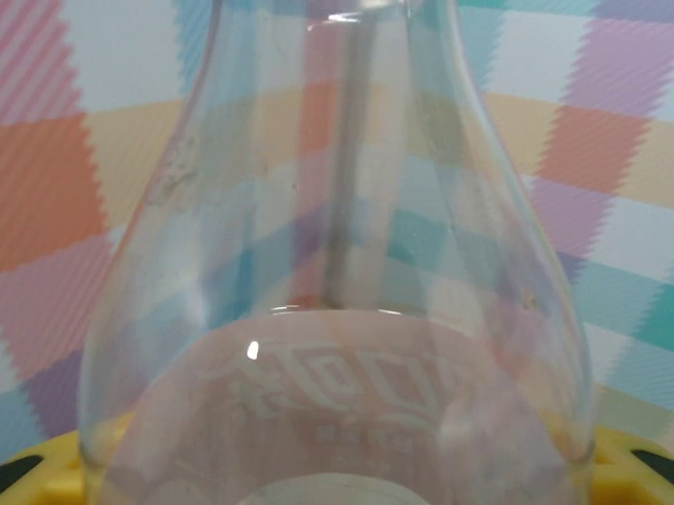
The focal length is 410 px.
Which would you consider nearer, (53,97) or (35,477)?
(35,477)

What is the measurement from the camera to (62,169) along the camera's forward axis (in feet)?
0.88

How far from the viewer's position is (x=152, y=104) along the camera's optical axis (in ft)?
1.01

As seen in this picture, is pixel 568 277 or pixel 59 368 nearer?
pixel 59 368

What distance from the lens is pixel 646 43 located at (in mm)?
412

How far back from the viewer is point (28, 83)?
23.5cm

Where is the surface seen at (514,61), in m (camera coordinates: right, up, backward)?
(0.212, 0.222, -0.473)

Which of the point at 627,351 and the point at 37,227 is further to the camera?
the point at 627,351

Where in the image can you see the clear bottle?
[337, 263]

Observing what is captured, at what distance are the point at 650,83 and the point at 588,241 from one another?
184 mm

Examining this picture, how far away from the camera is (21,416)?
29.8 centimetres

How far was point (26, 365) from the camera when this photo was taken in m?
0.29

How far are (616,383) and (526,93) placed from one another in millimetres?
412

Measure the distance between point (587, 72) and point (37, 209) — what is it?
0.53 m

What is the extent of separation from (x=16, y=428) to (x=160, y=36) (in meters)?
0.30

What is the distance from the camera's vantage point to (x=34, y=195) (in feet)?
0.84

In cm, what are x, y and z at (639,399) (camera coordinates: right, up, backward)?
(42.1, -19.8, -55.7)

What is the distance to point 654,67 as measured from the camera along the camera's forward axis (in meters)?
0.42
